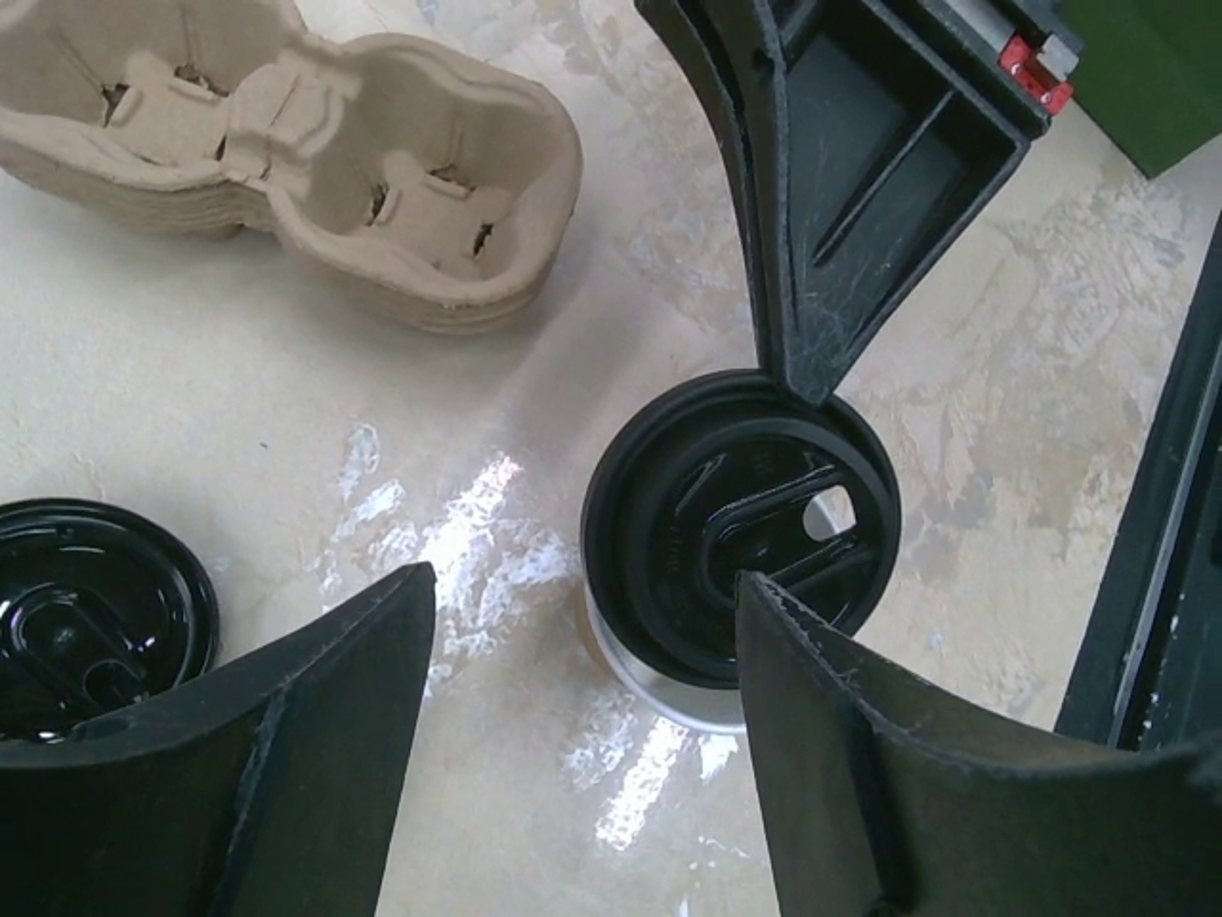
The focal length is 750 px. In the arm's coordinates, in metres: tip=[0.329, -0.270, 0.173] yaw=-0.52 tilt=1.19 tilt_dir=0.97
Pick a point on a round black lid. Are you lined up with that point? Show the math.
Round black lid: pixel (743, 526)
Where the gripper would land if lowered straight down: (521, 657)
Error right in the picture ≈ 0.044 m
Error up in the picture ≈ 0.022 m
Picture right, in the arm's axes = (cos(yaw), sin(yaw)) = (cos(-0.52), sin(-0.52)) = (0.868, -0.497)
Picture up, in the arm's axes = (-sin(yaw), cos(yaw)) = (0.497, 0.868)
Move = error right × picture right + error up × picture up = 0.044 × (0.868, -0.497) + 0.022 × (0.497, 0.868) = (0.049, -0.003) m
Goal = tip + move = (0.329, -0.270) + (0.049, -0.003) = (0.378, -0.273) m
Length of the move = √(0.049² + (-0.003)²) = 0.049 m
Lined up (within 0.02 m)? 0.049 ≥ 0.02, so no
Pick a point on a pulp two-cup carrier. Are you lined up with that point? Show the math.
Pulp two-cup carrier: pixel (327, 153)
Where the gripper would land if lowered straight down: (521, 657)
Error right in the picture ≈ -0.084 m
Error up in the picture ≈ 0.173 m
Picture right, in the arm's axes = (cos(yaw), sin(yaw)) = (cos(-0.52), sin(-0.52)) = (0.868, -0.497)
Picture up, in the arm's axes = (-sin(yaw), cos(yaw)) = (0.497, 0.868)
Move = error right × picture right + error up × picture up = -0.084 × (0.868, -0.497) + 0.173 × (0.497, 0.868) = (0.013, 0.192) m
Goal = tip + move = (0.329, -0.270) + (0.013, 0.192) = (0.342, -0.078) m
Length of the move = √(0.013² + 0.192²) = 0.192 m
Lined up (within 0.02 m)? 0.192 ≥ 0.02, so no
